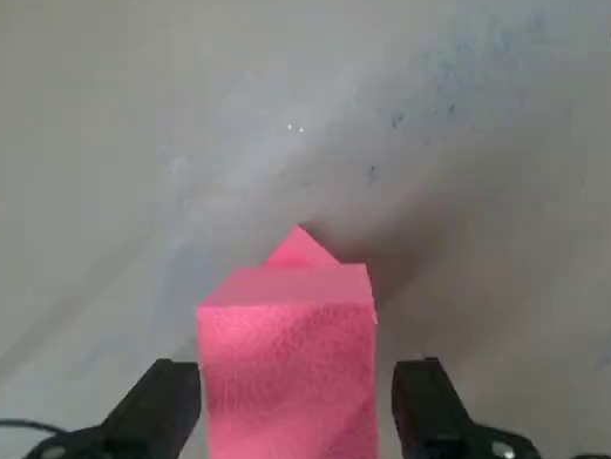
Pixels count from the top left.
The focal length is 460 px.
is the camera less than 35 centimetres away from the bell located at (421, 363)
I can't spot any bell.
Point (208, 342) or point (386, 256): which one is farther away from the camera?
Point (386, 256) sits farther back.
